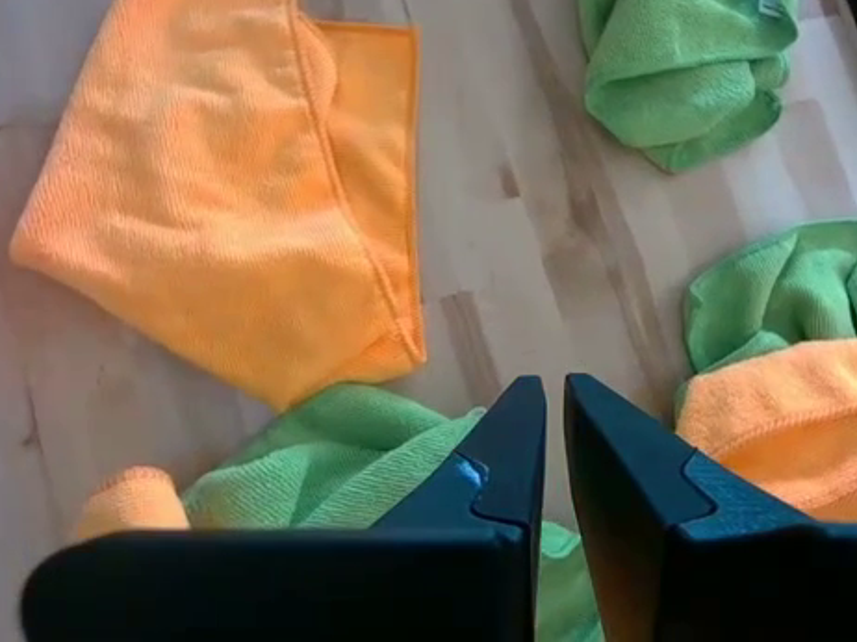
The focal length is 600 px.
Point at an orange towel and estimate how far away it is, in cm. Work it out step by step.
Location: (217, 216)
Edges: (75, 93), (414, 252)
Apparent span = sqrt((414 - 75)^2 + (252 - 93)^2) = 374 px
Actual span ≈ 18.4 cm
Distance = focal length * actual span / apparent span = 600 * 18.4 / 374 = 29.5 cm
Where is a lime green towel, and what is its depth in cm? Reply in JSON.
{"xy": [835, 273], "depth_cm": 36.9}
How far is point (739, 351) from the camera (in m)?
0.33
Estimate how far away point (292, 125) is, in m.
0.31
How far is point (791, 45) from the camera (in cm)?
40.2
